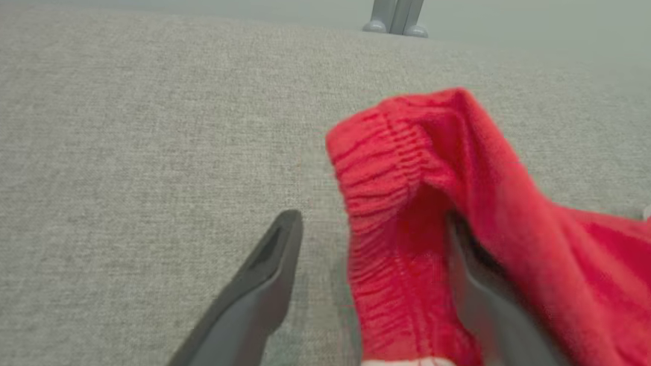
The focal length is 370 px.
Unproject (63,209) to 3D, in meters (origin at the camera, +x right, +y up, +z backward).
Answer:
(-0.096, -0.010, -0.141)

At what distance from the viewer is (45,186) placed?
148mm

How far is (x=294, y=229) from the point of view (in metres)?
0.10

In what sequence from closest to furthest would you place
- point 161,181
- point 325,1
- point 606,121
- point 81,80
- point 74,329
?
1. point 74,329
2. point 161,181
3. point 81,80
4. point 606,121
5. point 325,1

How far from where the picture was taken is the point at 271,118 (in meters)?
0.19

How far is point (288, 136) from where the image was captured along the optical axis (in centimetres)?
17.9

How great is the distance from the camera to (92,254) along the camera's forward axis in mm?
131

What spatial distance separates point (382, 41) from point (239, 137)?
0.15 meters

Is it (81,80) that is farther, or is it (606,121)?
(606,121)

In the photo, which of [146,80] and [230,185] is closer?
[230,185]

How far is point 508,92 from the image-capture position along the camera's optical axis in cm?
23.6

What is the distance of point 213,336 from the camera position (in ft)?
0.22

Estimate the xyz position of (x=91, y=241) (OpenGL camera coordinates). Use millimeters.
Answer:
(-82, -21, -134)

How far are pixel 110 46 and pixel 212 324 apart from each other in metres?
0.21

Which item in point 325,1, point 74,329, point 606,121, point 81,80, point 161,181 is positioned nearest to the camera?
point 74,329

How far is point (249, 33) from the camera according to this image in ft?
0.81

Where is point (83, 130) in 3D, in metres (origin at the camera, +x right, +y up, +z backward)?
(-0.105, 0.023, -0.169)

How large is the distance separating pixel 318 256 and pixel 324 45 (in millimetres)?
163

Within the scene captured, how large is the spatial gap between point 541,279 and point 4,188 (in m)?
0.18

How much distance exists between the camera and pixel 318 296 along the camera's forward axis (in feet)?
0.41

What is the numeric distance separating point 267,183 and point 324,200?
2.5 cm

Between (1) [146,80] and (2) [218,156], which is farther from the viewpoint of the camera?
(1) [146,80]
